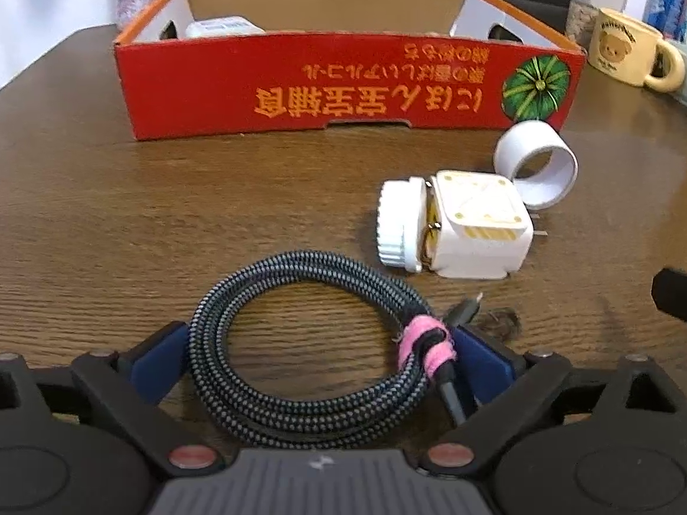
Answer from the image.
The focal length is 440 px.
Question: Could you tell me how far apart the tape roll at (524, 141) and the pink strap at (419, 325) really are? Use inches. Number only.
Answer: 5.1

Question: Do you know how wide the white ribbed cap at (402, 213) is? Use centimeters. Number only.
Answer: 1.9

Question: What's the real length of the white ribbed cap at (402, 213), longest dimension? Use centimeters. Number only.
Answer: 3.6

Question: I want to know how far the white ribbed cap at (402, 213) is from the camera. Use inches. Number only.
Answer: 6.9

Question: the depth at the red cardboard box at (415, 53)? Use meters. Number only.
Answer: 0.260

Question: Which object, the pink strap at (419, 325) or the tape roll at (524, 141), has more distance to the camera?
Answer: tape roll

